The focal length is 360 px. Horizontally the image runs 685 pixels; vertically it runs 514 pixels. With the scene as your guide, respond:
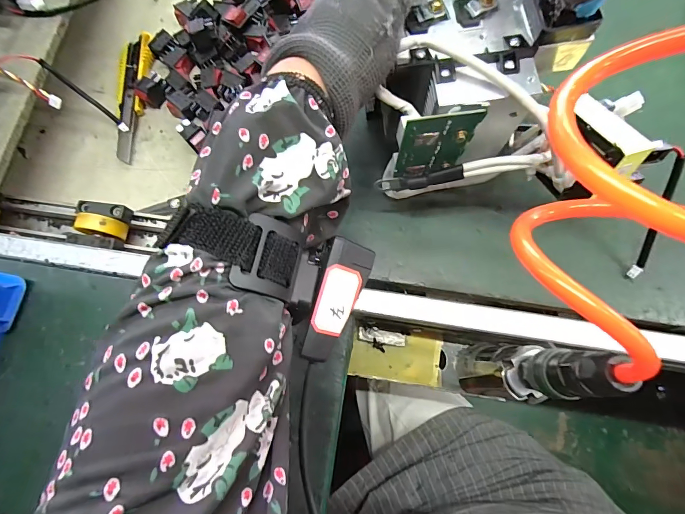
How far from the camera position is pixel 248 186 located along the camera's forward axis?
6.36 inches

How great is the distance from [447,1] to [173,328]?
248 millimetres

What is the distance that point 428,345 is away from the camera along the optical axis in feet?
1.229

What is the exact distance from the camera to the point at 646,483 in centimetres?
92.2

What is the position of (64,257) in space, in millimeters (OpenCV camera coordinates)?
(-265, 0, 348)

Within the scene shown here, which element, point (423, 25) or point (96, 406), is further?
point (423, 25)

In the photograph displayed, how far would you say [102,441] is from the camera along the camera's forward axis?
13.2cm

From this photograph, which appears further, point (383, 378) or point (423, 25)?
point (383, 378)

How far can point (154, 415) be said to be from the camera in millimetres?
132

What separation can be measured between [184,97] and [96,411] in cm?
42.5

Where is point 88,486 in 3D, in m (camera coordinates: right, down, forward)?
(-0.088, 0.079, 0.126)

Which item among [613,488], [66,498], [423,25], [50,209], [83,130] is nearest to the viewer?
[66,498]

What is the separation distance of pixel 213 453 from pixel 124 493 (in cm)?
3.0

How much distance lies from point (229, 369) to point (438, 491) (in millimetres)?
389

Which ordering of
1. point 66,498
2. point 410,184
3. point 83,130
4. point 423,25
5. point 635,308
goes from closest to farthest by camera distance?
point 66,498
point 423,25
point 410,184
point 635,308
point 83,130

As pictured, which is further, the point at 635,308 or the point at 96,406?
the point at 635,308

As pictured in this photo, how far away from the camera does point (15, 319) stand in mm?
329

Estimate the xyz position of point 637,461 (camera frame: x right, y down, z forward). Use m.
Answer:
(0.761, 0.528, 0.942)

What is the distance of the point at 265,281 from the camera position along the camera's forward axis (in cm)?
16.2

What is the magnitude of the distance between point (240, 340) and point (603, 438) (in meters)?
1.169

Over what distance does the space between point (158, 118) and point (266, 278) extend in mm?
427

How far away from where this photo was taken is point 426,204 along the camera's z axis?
1.091 feet

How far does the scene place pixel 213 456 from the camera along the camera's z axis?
14.2 centimetres
